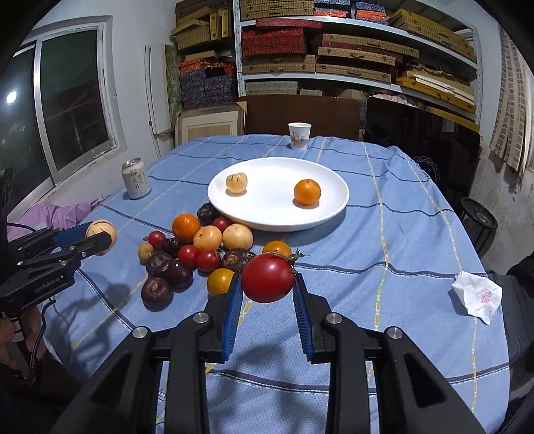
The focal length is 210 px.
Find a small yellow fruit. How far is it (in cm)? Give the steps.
Pixel: (236, 183)
Opposite edges: (226, 186), (247, 181)
Apparent size = √((247 - 226)² + (186 - 181)²) = 22 px
Real size ≈ 4.1 cm
Depth = focal length × real size / apparent size = 210 × 4.1 / 22 = 39.1 cm
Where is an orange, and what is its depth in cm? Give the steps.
Pixel: (306, 192)
Opposite edges: (293, 192), (320, 192)
Apparent size = 320 - 293 = 27 px
Real size ≈ 4.6 cm
Depth = focal length × real size / apparent size = 210 × 4.6 / 27 = 35.8 cm
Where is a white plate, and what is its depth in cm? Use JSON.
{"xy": [266, 207], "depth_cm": 35.9}
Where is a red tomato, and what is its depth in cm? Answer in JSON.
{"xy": [208, 259], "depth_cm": 24.5}
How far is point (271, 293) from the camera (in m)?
0.109
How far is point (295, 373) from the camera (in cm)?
15.1
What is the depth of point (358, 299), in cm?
20.2
